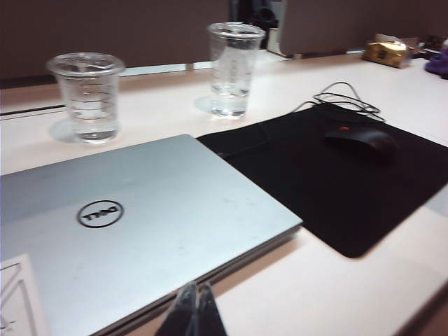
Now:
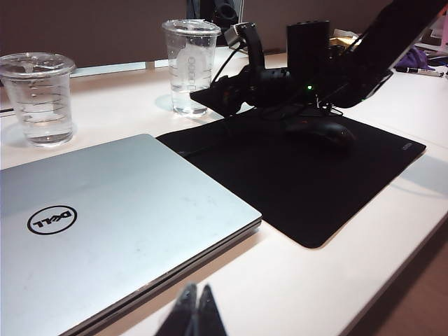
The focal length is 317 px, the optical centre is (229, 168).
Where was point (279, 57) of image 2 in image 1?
[318, 60]
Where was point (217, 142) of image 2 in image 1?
[255, 145]
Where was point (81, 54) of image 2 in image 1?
[128, 54]
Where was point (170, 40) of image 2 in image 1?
[214, 42]
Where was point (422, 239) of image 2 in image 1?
out of view
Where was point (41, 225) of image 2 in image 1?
[90, 219]
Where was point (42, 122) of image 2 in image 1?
[90, 119]
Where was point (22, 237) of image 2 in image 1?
[72, 229]
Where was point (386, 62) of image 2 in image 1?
moved
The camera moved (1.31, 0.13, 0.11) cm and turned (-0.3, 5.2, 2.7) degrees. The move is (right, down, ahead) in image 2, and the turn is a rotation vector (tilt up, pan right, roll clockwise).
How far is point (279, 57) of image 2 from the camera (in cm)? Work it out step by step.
Match in image 1: (318, 60)
Lens distortion: small
With the camera's turn undone = (318, 60) rotated by (0.3, -5.2, -2.7) degrees = (283, 57)
Shift in x = 283 - 279 = 4 px, too small to triangulate
Depth: about 106.5 cm
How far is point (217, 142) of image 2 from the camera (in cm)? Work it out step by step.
Match in image 1: (255, 145)
Lens distortion: small
With the camera's turn undone = (255, 145) rotated by (0.3, -5.2, -2.7) degrees = (225, 143)
Shift in x = 225 - 217 = 8 px, too small to triangulate
Depth: about 48.8 cm
